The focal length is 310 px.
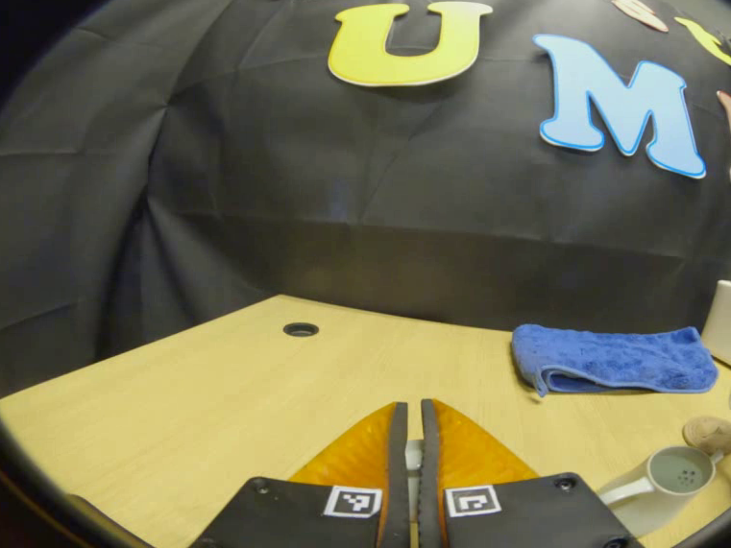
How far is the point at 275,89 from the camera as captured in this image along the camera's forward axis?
0.59 meters

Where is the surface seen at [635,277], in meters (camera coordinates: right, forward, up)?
(0.544, 0.456, -0.011)

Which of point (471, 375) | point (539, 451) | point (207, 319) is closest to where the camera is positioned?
point (539, 451)

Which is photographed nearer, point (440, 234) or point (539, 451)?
point (539, 451)

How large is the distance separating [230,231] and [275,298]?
222 mm

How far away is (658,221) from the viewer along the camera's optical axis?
40.8 centimetres

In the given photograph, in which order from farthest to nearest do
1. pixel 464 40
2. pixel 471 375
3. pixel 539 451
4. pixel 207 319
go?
pixel 207 319 > pixel 464 40 > pixel 471 375 > pixel 539 451

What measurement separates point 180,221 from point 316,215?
0.42 metres

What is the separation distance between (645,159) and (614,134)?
0.301ft

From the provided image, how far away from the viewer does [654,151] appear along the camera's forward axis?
368mm

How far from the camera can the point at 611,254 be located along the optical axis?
47.1cm

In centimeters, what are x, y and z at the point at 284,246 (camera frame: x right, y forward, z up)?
(-18.6, 69.2, 7.1)

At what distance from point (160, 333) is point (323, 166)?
0.72 meters

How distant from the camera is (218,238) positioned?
2.425ft

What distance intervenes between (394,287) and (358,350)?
0.20 metres

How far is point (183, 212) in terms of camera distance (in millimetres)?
728

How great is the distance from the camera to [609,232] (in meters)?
0.46

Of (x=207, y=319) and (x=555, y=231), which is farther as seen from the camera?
(x=207, y=319)

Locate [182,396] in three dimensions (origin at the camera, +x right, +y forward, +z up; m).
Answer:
(-0.216, 0.282, -0.155)

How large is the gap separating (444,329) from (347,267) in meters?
0.25

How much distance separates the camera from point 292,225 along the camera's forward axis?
0.67 metres

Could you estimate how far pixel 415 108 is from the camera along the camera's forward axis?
0.54 m
